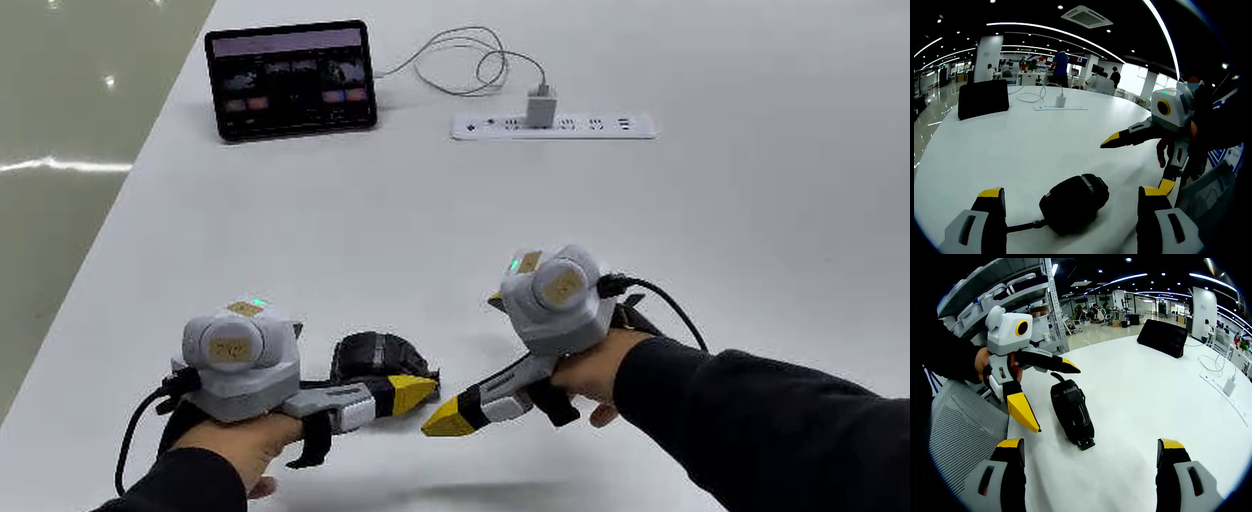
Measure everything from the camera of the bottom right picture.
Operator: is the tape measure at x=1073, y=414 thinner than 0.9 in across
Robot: no
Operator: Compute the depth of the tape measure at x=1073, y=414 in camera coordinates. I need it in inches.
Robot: 6
